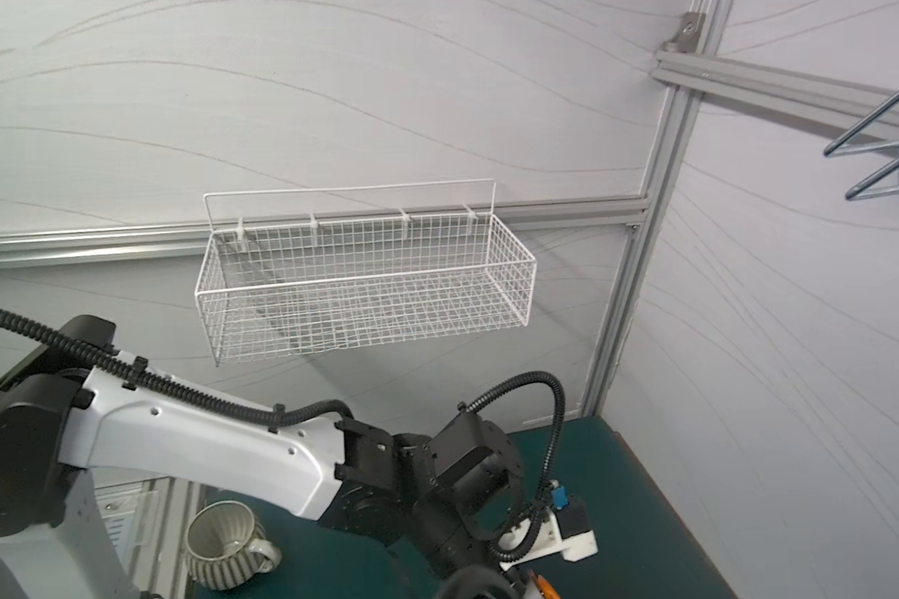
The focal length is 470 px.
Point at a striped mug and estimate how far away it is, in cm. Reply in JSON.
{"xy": [227, 548], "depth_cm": 65.5}
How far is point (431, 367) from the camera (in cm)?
79.2
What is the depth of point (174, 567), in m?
0.677
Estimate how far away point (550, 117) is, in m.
0.613
